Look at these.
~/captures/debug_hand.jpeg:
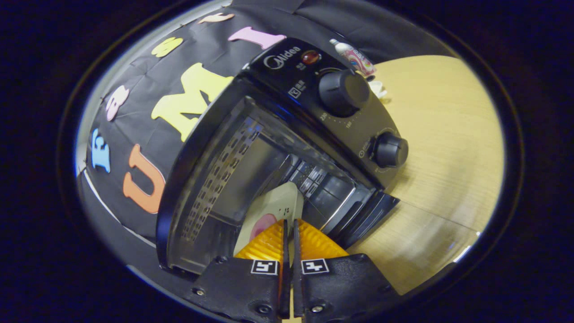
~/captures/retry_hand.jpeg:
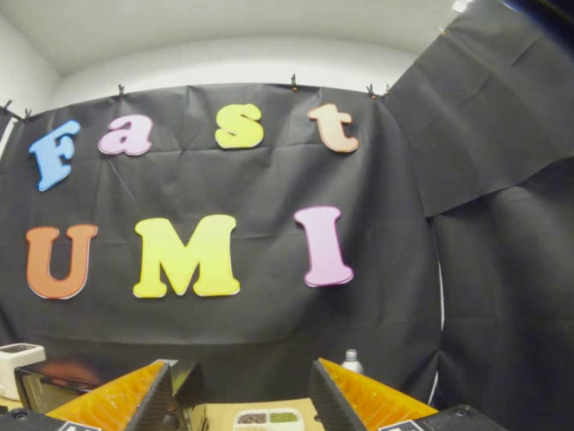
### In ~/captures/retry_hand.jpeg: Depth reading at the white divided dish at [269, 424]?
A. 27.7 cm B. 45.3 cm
B. 45.3 cm

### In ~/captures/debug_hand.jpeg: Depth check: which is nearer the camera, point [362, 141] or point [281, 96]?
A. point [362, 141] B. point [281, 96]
B. point [281, 96]

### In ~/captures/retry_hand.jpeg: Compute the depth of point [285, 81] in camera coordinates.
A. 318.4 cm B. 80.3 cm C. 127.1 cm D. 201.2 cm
C. 127.1 cm

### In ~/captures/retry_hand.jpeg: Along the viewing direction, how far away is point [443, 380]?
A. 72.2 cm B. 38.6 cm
A. 72.2 cm

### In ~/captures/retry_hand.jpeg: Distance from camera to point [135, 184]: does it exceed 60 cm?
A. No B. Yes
B. Yes

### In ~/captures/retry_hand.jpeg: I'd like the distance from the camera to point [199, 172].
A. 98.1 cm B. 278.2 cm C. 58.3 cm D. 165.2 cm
A. 98.1 cm

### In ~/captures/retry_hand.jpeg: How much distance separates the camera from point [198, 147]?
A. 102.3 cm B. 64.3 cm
A. 102.3 cm

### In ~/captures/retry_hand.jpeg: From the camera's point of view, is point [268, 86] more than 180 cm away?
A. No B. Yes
A. No

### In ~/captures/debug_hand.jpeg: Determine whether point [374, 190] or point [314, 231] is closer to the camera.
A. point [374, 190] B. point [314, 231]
B. point [314, 231]

